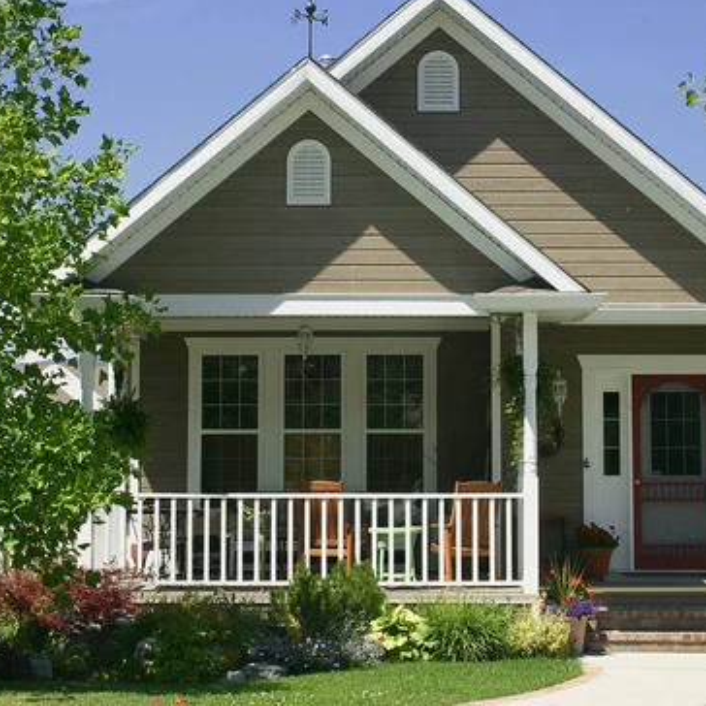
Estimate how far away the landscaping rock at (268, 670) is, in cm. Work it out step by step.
Endpoints: (243, 671), (286, 670)
Actual span ≈ 37.0 cm
Span in pixels = √((286 - 243)² + (671 - 670)²) = 43 px
Focal length ≈ 1350 px
Depth = focal length · actual span / span in pixels = 1350 · 37.0 / 43 = 1161.6 cm
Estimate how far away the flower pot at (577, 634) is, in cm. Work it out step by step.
Endpoints: (577, 617), (580, 656)
Actual span ≈ 37.0 cm
Span in pixels = √((580 - 577)² + (656 - 617)²) = 39 px
Depth = focal length · actual span / span in pixels = 1350 · 37.0 / 39 = 1280.8 cm
